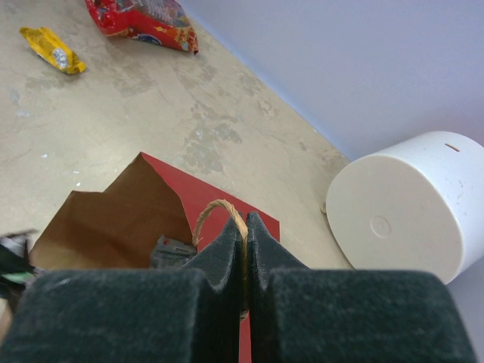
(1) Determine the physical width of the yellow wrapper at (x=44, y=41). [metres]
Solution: It measures about 0.045 m.
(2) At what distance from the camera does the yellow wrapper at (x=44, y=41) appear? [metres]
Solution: Its depth is about 0.525 m.
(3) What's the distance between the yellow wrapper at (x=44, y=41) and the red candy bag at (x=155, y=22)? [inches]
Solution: Best guess: 7.9 in.
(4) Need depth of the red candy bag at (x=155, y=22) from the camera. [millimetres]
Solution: It's about 581 mm away.
